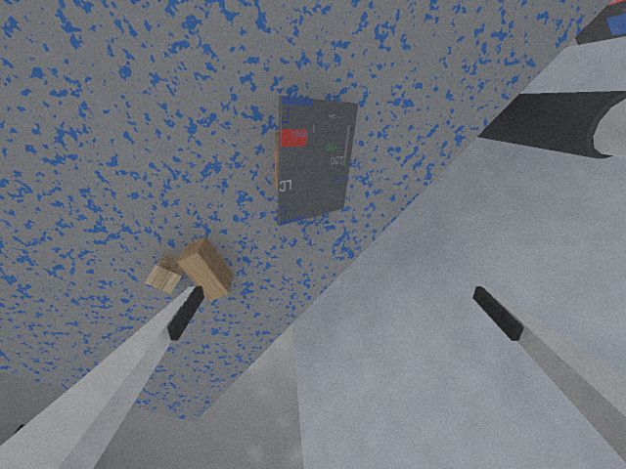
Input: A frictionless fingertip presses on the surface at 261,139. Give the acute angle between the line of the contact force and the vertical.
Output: 0 degrees.
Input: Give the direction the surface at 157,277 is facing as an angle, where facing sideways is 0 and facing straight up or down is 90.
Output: 90 degrees.
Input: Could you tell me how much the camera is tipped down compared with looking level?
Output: 62 degrees.
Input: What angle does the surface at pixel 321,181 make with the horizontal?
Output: 34 degrees.
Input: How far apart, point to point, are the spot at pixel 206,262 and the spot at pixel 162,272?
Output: 65 mm.
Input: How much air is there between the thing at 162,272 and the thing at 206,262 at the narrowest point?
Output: 16 mm.
